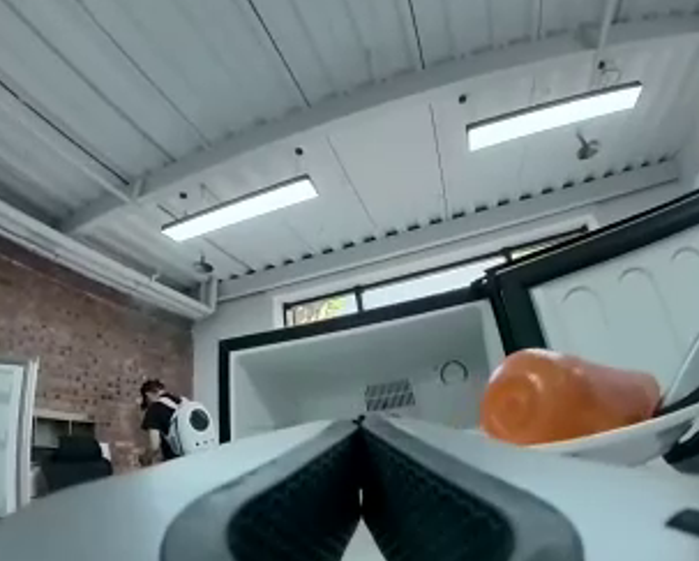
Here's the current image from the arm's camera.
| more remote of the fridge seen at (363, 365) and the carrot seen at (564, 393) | the fridge |
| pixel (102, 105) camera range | 1.69 m |
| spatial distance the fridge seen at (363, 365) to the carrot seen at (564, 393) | 0.49 m |
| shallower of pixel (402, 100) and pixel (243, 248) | pixel (402, 100) |
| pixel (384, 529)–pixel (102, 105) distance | 2.46 m |
